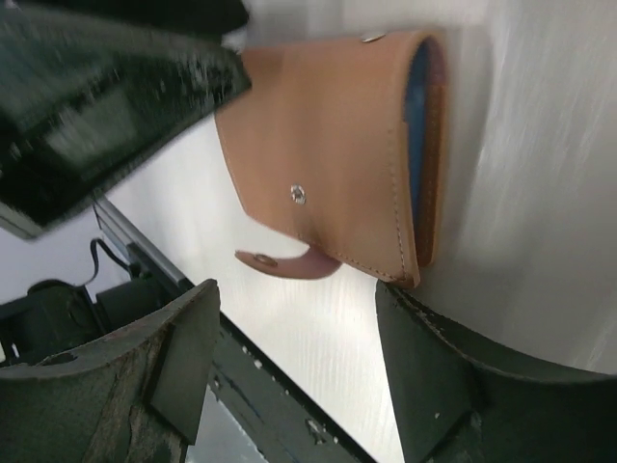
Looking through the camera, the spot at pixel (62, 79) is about 4.0 in away.
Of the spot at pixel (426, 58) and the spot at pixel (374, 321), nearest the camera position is the spot at pixel (426, 58).
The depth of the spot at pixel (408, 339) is 4.2 in.
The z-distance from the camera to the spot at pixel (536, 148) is 3.6 in.
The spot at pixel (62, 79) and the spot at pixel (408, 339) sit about 4.7 in from each other.
